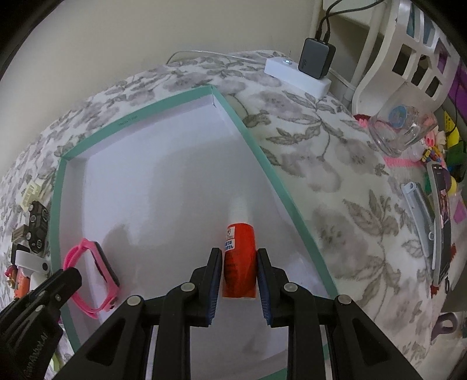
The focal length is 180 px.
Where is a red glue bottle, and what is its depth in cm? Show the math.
Pixel: (239, 257)
Endpoints: (224, 247), (255, 248)
Apparent span = sqrt((255 - 224)**2 + (248 - 247)**2) = 31 px
True span ~ 2.0 cm
Distance = focal length * true span / apparent span = 180 * 2.0 / 31 = 11.6 cm
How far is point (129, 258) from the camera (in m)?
0.135
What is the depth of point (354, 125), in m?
0.213
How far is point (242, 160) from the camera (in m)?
0.175
